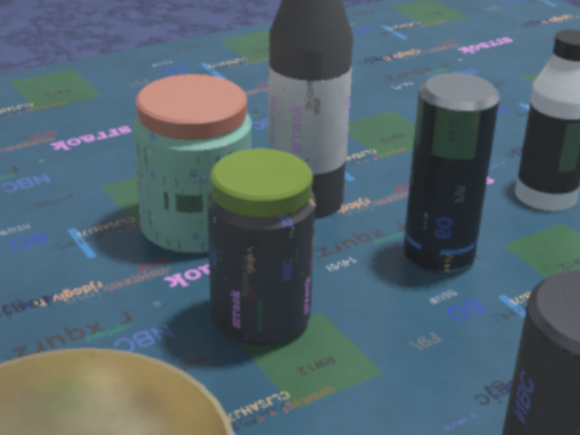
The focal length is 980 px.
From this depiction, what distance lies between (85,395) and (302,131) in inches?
10.42

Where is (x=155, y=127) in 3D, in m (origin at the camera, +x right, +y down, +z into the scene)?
(-0.089, -0.060, 0.657)

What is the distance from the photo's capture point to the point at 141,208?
0.708 metres

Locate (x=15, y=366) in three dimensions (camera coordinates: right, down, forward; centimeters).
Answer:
(-14.5, 7.9, 52.1)

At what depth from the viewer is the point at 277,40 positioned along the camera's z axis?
0.685 m

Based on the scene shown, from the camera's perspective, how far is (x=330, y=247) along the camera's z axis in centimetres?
71.8

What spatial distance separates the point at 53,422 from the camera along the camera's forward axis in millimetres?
531

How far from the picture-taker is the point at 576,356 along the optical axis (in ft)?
1.503

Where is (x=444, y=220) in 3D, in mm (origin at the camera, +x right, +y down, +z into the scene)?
(105, 2, 665)

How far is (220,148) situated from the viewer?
0.661m

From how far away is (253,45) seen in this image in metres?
1.036

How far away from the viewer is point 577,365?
1.509ft

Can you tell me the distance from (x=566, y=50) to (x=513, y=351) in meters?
0.232

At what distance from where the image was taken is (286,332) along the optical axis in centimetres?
61.7

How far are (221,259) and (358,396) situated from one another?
0.381 feet
